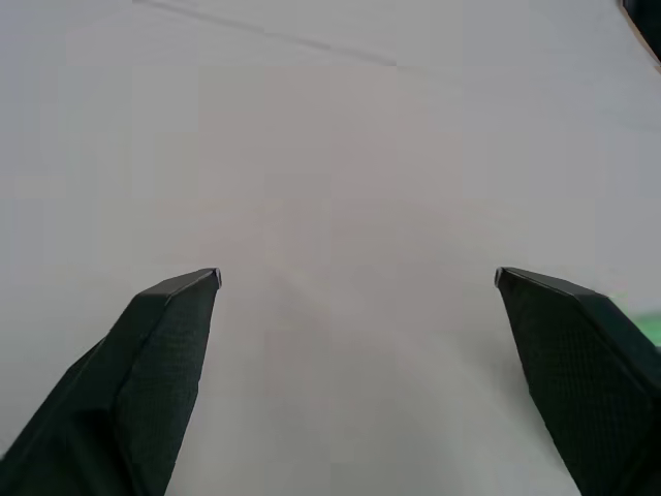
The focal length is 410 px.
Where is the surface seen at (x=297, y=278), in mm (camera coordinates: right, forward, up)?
(-10, 142, -11)

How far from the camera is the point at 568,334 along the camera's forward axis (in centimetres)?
7.1

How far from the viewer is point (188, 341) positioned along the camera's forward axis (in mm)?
80

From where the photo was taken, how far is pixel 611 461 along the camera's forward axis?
61 millimetres

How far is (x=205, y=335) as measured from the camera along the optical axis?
0.093m

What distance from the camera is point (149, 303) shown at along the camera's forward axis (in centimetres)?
7.1

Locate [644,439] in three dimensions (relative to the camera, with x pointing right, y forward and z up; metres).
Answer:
(0.046, 0.058, -0.028)

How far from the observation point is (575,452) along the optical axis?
69 millimetres

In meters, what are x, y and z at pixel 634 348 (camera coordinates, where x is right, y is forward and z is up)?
(0.047, 0.061, -0.015)

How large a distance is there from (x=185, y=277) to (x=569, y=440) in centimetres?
8.5

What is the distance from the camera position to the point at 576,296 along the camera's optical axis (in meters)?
0.071

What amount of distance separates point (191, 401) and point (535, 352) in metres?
0.072

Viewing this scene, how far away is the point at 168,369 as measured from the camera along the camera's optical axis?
0.230ft

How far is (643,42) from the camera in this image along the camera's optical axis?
0.365m

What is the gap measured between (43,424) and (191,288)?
0.033m

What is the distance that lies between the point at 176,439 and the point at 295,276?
75mm
